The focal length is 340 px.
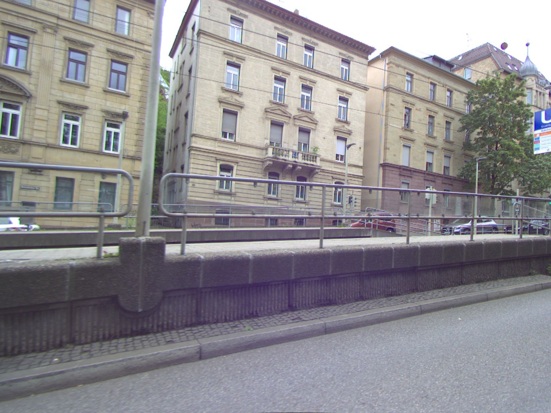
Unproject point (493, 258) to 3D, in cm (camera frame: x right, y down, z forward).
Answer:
(437, 102, 652)

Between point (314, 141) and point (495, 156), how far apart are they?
1868 cm

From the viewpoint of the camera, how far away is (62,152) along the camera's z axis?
1952 centimetres

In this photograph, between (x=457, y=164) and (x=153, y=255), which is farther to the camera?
(x=457, y=164)

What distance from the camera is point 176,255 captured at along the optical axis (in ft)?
12.7

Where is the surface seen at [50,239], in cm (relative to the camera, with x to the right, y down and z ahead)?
(-632, 90, 1000)

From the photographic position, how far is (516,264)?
6.95 meters

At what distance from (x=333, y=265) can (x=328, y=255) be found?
14 cm

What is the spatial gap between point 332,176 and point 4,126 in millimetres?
20802

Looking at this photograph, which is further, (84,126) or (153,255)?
(84,126)

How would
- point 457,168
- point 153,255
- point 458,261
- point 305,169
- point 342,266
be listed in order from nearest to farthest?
1. point 153,255
2. point 342,266
3. point 458,261
4. point 305,169
5. point 457,168

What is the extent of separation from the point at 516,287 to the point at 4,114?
2766 centimetres

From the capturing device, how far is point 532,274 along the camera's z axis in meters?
6.86

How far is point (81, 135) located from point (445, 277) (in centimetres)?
2047

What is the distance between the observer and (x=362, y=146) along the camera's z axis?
33174 mm

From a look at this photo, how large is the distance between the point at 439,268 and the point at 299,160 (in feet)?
65.3

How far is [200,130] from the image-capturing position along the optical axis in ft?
75.3

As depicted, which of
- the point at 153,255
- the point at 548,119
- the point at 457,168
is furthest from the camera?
the point at 457,168

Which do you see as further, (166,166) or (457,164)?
(457,164)

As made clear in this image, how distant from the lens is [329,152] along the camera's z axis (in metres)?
27.6

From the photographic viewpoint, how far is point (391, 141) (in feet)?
101

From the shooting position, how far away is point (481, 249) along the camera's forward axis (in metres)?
6.26

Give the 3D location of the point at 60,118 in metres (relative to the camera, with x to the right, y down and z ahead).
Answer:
(-11.84, -4.66, 19.65)
